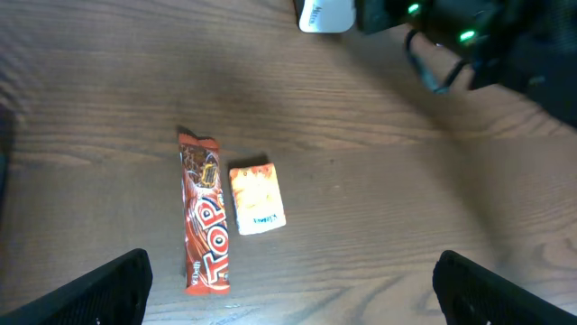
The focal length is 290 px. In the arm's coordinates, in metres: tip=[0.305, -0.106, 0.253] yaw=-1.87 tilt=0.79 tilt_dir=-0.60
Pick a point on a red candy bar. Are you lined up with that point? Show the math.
Red candy bar: at (205, 218)
Spot straight below the gripper: (225, 255)
Offset right in the image ≈ -0.026 m
Offset up in the image ≈ 0.039 m
Image right, in the arm's axes = (cos(yaw), sin(yaw)) = (cos(-1.87), sin(-1.87)) = (-0.295, -0.956)
Image up, in the arm's axes = (-sin(yaw), cos(yaw)) = (0.956, -0.295)
Move = offset right × image right + offset up × image up = -0.026 × (-0.295, -0.956) + 0.039 × (0.956, -0.295) = (0.045, 0.013) m
New position = tip + move = (0.305, -0.106) + (0.045, 0.013) = (0.350, -0.093) m
Distance to move = √(0.045² + 0.013²) = 0.047 m
Lined up (within 0.02 m)? 0.047 ≥ 0.02, so no
